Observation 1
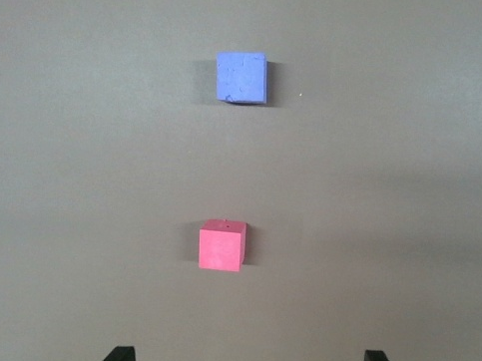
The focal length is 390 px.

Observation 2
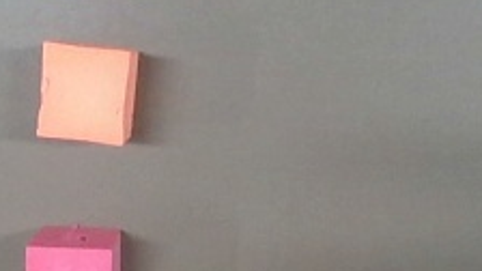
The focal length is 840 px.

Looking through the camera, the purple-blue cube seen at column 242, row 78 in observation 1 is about fifty centimetres away.
